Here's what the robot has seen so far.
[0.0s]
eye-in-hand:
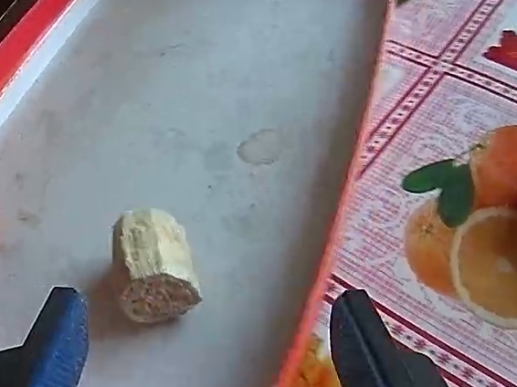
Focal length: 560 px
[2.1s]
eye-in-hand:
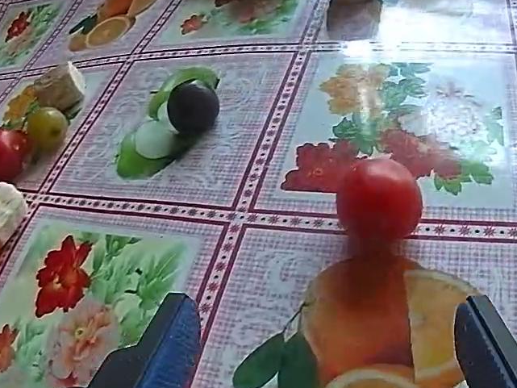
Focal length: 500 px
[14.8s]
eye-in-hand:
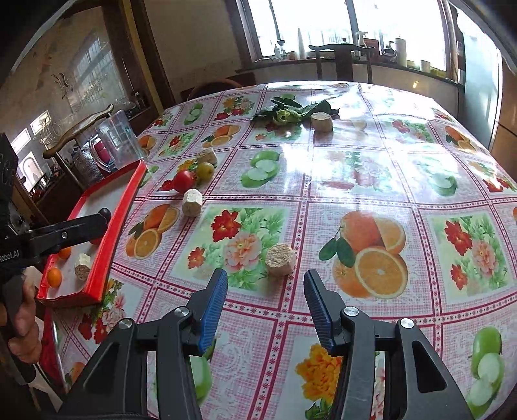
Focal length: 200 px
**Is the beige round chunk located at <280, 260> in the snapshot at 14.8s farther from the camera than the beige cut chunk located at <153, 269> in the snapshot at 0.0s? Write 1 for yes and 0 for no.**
0

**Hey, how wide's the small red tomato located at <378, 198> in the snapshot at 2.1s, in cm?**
3.0

